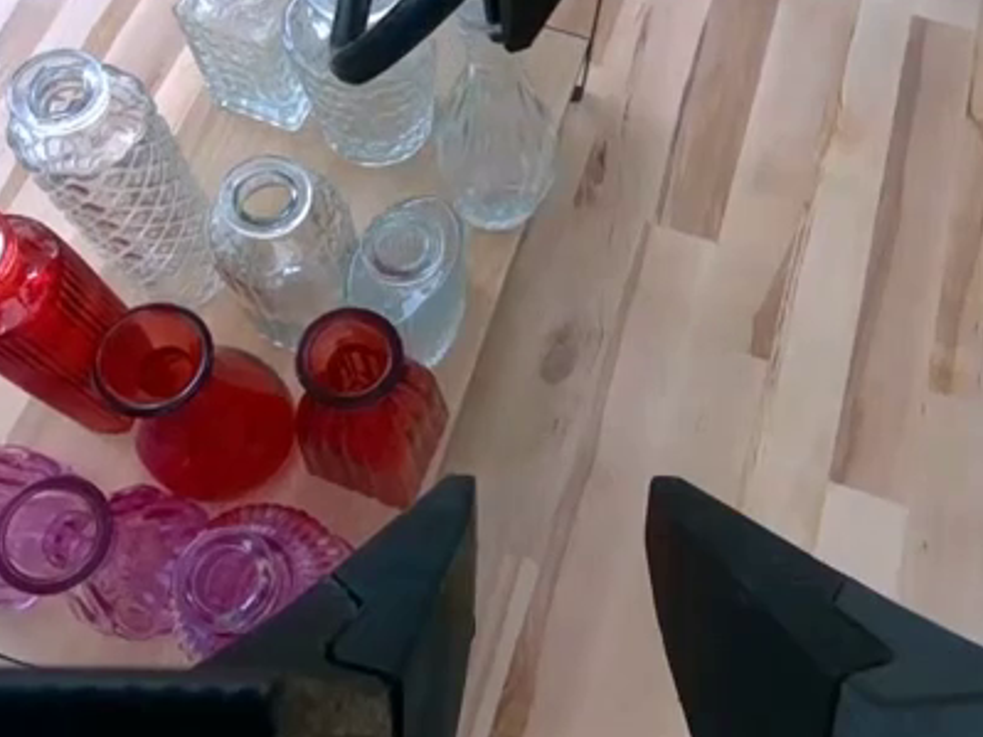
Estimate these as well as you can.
the red vase near (x=208, y=400) offset left or right of the gripper:
121 mm left
tool-frame up/down offset to the smaller pink vase near (x=267, y=550):
81 mm down
the red vase near (x=208, y=400) camera depth:
299 mm
forward reach from the jaw tips to the smaller pink vase near (x=267, y=550):
118 mm
the smaller pink vase near (x=267, y=550) lateral displacement from the gripper axis:
83 mm left
